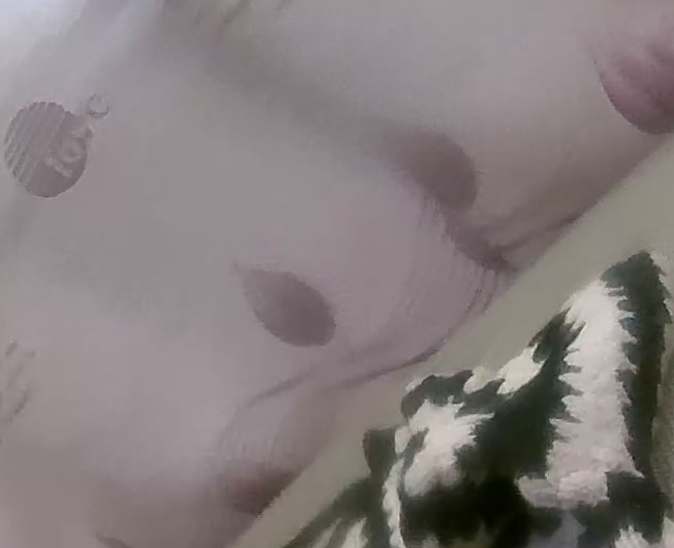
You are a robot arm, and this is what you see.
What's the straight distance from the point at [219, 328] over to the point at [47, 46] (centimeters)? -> 25.7
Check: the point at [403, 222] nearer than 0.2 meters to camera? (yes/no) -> no
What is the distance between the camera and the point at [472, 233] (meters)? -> 0.526
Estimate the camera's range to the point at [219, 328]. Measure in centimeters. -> 58.4
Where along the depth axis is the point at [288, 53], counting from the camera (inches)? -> 19.2
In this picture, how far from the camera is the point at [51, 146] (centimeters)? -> 55.8
